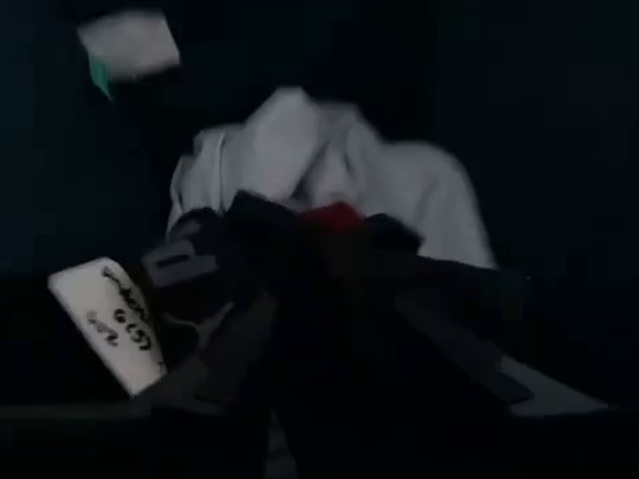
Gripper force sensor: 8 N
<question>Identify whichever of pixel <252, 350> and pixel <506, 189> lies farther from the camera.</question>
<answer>pixel <506, 189></answer>
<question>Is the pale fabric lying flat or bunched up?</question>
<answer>Bunched up</answer>
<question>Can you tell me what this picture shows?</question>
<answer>A very dark, blurry view of a black gripper in front of a rumpled pale cloth, with a marked white piece at the left and a small white and teal item at the upper left.</answer>
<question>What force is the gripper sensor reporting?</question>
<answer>The gripper force sensor reports 8 N.</answer>
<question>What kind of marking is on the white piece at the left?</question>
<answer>Dark handwriting-like marks</answer>
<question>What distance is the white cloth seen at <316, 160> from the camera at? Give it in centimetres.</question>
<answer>approx. 32.7 centimetres</answer>
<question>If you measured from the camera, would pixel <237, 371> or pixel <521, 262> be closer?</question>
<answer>pixel <237, 371></answer>
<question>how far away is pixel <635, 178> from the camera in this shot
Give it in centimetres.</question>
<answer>approx. 21.7 centimetres</answer>
